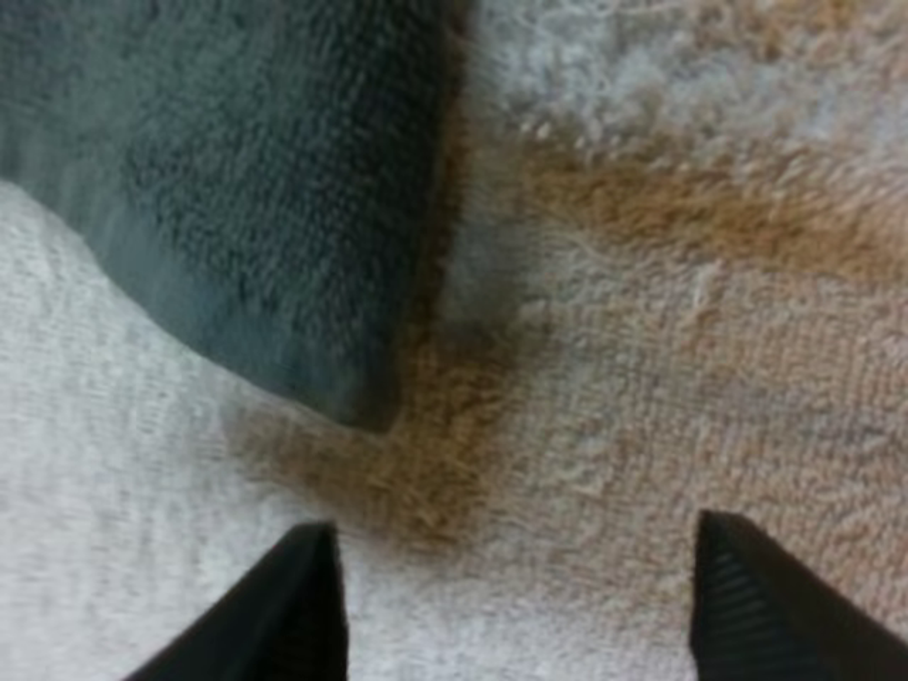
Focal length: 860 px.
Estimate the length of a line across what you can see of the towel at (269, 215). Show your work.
Physical span ≈ 6.7 cm
Edges: (58, 215), (426, 215)
Span in pixels = 426 − 58 = 368 px
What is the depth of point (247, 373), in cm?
15.4
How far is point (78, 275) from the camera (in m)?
0.159
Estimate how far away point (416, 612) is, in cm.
17.0
